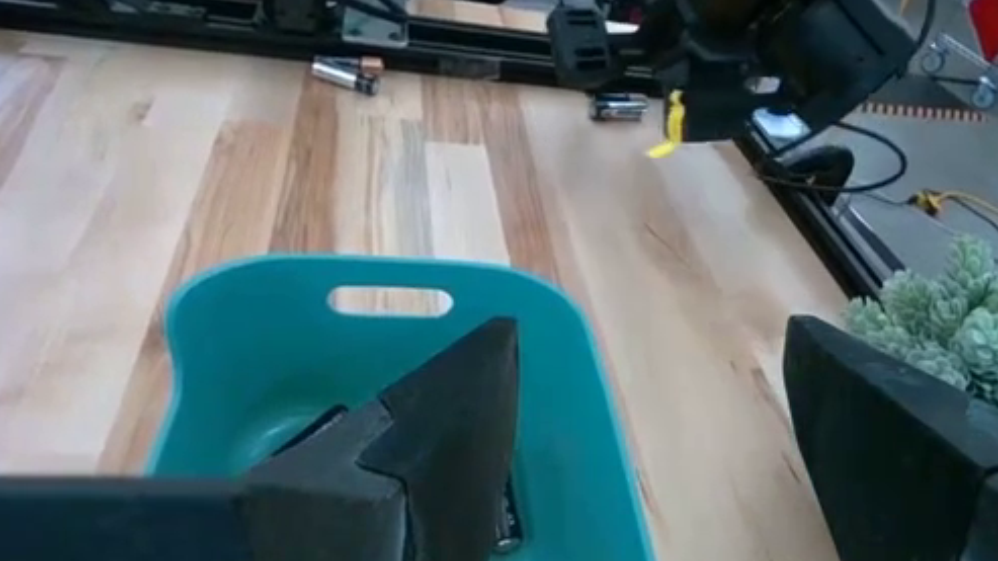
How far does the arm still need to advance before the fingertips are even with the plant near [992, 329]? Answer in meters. 0.097 m more.
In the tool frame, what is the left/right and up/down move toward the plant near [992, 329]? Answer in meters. The gripper should go 0.125 m to the right and 0.051 m down.
